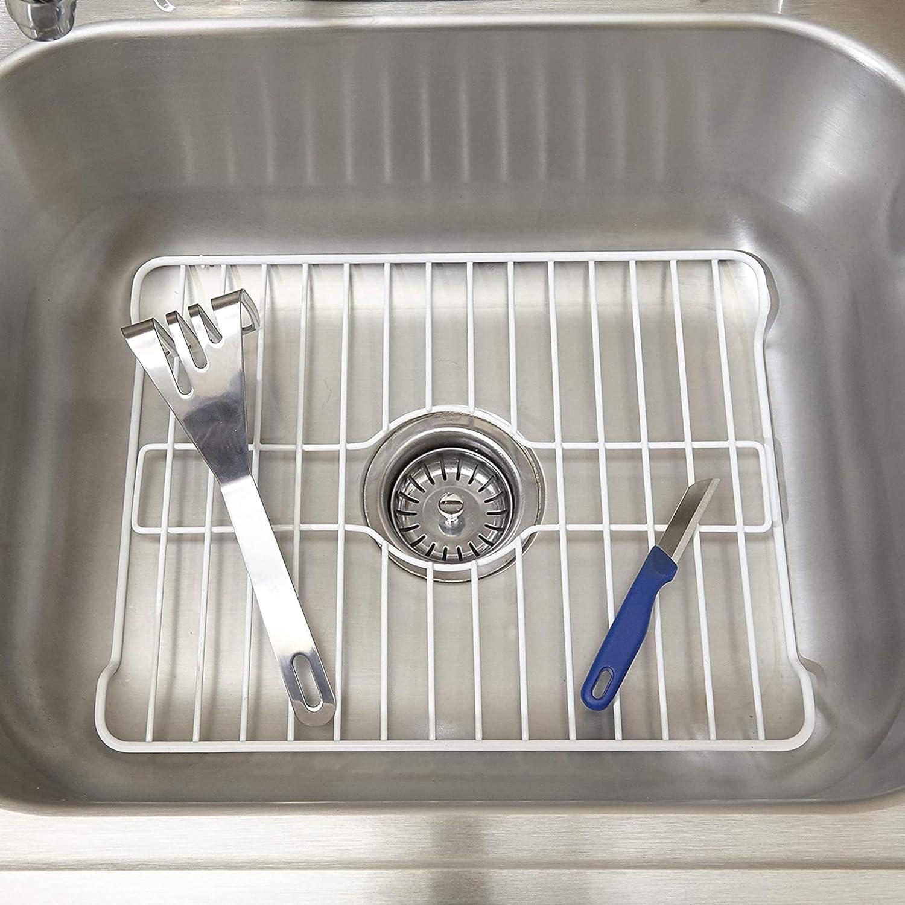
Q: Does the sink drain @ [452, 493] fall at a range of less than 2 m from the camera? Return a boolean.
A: True
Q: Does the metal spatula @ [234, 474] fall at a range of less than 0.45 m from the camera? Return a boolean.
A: False
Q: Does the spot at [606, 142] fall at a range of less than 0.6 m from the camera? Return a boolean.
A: False
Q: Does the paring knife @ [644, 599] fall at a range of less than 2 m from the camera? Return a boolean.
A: True
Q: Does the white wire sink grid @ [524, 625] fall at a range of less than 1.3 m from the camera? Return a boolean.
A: True
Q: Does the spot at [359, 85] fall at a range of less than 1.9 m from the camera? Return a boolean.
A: True
